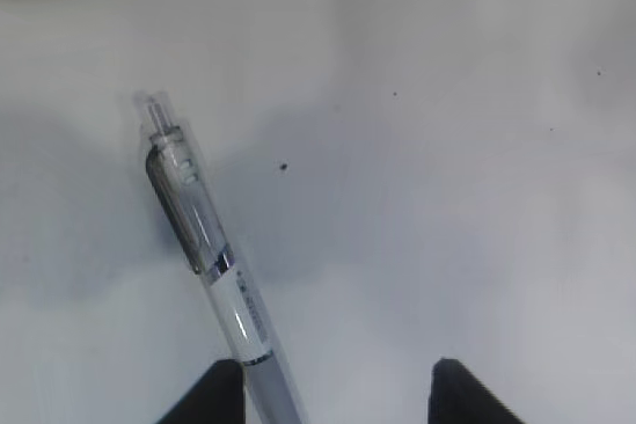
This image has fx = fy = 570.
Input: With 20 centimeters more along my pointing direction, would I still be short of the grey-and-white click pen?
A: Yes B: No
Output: B
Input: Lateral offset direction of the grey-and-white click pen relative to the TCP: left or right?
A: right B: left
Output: B
